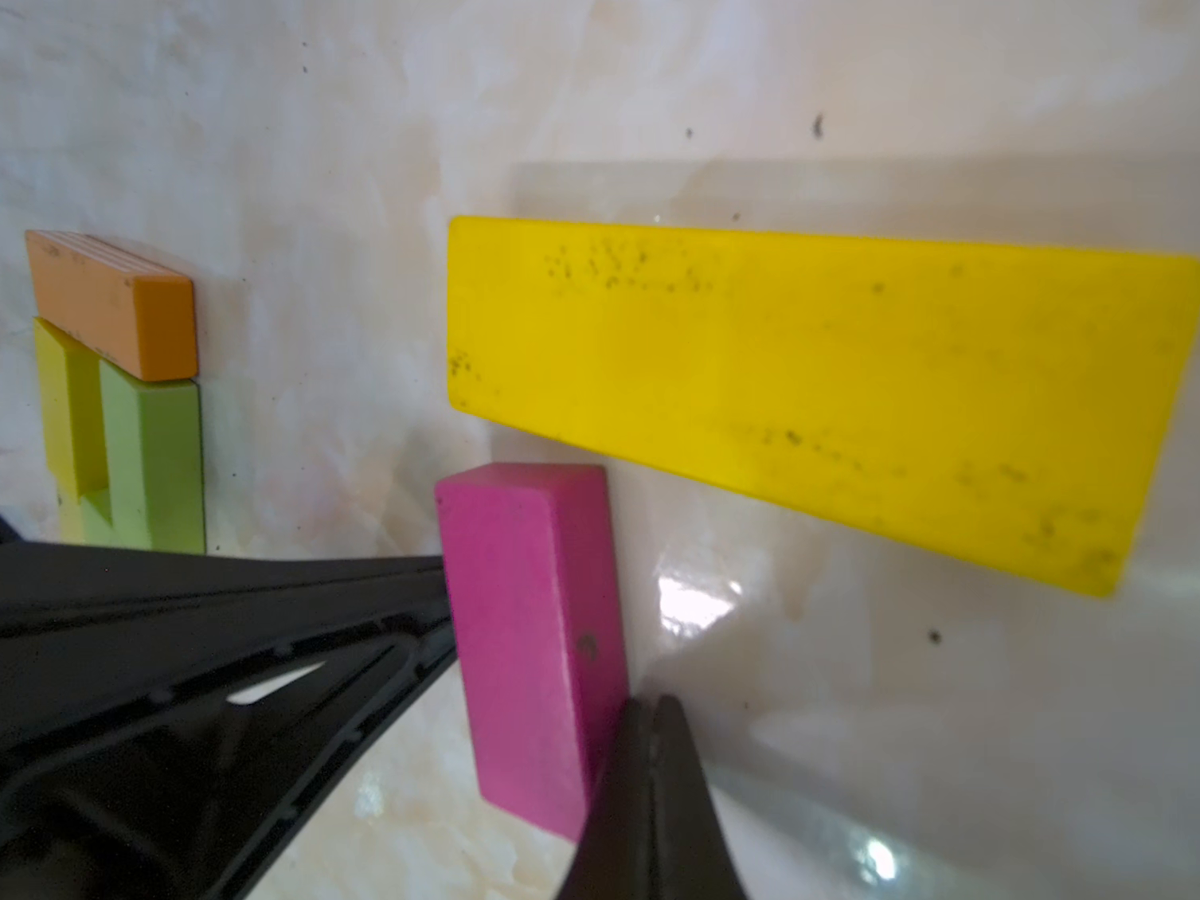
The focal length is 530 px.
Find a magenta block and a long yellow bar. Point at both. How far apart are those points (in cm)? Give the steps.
Magenta block: pixel (529, 635), depth ≈ 8.9 cm
Long yellow bar: pixel (815, 397), depth ≈ 6.2 cm
Difference across the image ≈ 5.3 cm
Depth difference = 8.9 − 6.2 = 2.7 cm
Distance = √(difference across the image² + depth difference²) = √(5.3² + 2.7²) = 5.9 cm
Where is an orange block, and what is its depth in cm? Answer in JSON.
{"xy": [111, 305], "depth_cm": 15.9}
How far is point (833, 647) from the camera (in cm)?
8.1
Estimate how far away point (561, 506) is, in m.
0.085
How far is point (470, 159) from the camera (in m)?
0.103
